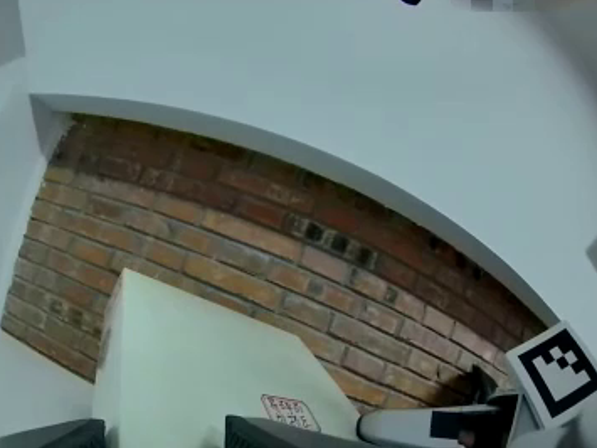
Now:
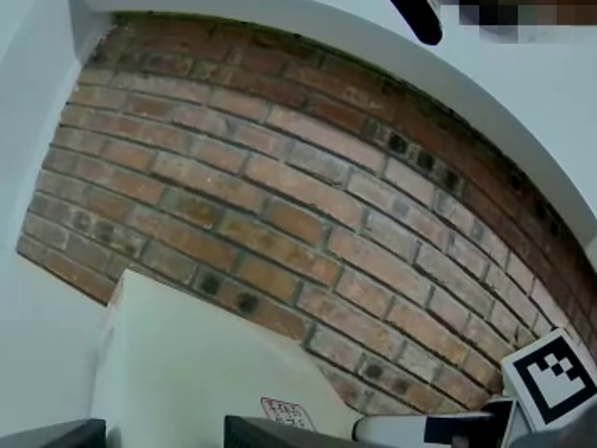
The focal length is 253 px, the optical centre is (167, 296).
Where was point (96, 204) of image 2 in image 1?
[67, 293]
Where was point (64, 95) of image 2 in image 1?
[34, 190]
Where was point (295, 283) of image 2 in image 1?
hidden
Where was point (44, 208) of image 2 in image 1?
[23, 292]
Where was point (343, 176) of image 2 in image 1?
[264, 267]
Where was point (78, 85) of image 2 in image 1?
[45, 181]
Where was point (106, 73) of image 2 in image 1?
[68, 172]
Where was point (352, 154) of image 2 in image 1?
[272, 247]
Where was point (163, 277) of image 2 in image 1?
hidden
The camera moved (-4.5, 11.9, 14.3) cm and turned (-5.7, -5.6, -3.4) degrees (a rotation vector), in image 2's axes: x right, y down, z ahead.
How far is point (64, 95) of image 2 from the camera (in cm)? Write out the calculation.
Same point in image 1: (34, 190)
Lens distortion: too large to triangulate
Depth ≈ 53.7 cm
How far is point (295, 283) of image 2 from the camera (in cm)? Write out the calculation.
Same point in image 1: hidden, so can't triangulate
Depth ≈ 45.3 cm
